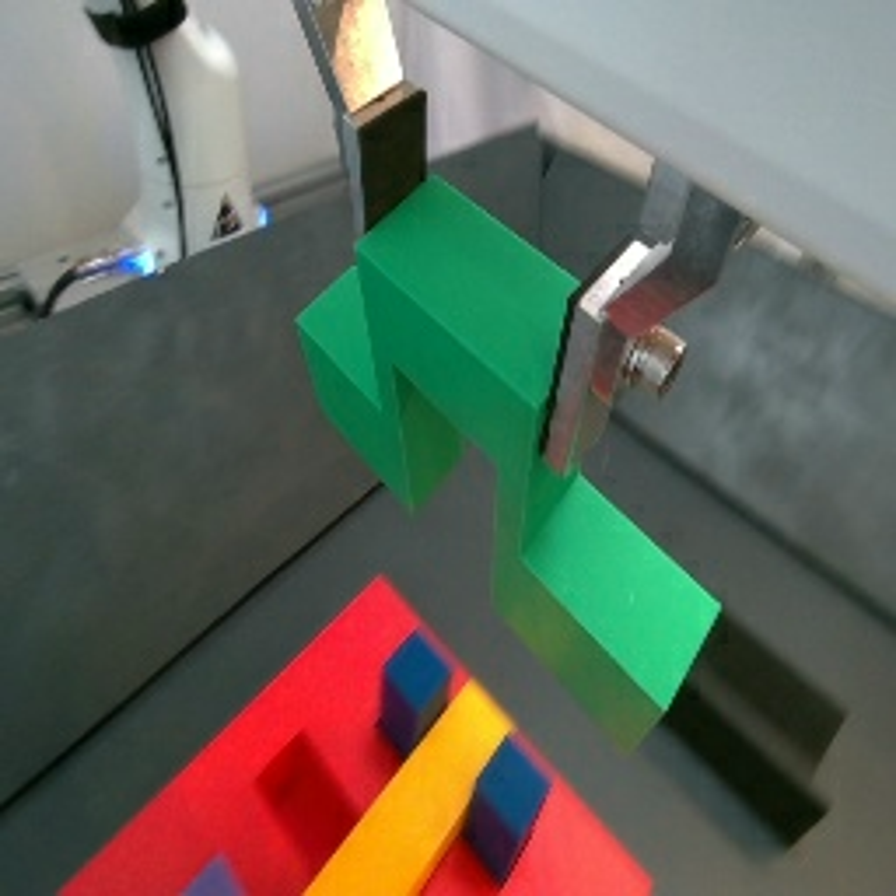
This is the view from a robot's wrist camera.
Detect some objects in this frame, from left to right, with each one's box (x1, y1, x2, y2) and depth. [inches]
- red board: [63, 578, 651, 896]; 14.1 in
- yellow bar: [304, 682, 511, 896]; 11.2 in
- blue block: [378, 630, 452, 756]; 12.1 in
- blue block: [466, 735, 550, 882]; 10.9 in

